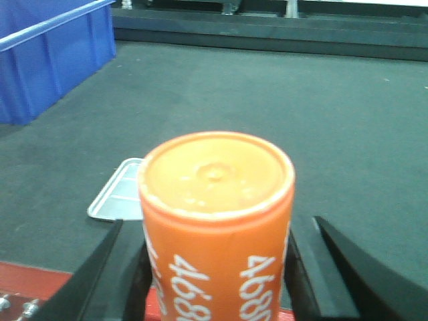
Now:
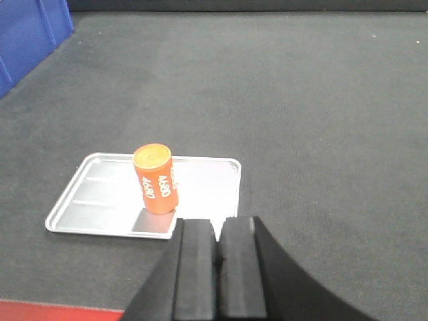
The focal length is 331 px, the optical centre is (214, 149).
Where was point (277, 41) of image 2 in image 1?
[297, 77]
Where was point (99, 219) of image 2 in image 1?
[134, 211]
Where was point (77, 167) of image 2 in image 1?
[115, 168]
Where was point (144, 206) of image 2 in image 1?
hidden
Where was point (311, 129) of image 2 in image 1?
[325, 153]
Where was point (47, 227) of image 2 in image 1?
[89, 215]
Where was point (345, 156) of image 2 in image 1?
[354, 178]
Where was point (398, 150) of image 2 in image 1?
[403, 177]
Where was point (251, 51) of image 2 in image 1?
[272, 84]
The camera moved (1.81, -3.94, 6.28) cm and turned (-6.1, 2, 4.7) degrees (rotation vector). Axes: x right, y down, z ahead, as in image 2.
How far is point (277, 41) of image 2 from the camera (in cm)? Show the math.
Match in image 1: (297, 77)
Lens distortion: small
Without the rotation = (297, 77) rotated by (6.1, -2, -4.7) degrees = (279, 34)
Parallax in y = 34 - 41 = -7 px, too small to triangulate
Depth ≈ 82.1 cm
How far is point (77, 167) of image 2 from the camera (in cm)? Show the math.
Match in image 1: (115, 168)
Lens distortion: small
Without the rotation = (115, 168) rotated by (6.1, -2, -4.7) degrees = (103, 141)
Parallax in x = 103 - 77 = 26 px
Pixels from centre = 103 - 214 = -111 px
Depth = (focal length × move right - pixels from centre × move ahead) / parallax = (331 × 1.81 - (-111) × 6.28) / 26 = (599.11 - (-697.08)) / 26 = 1296.19 / 26 = 49.9 cm
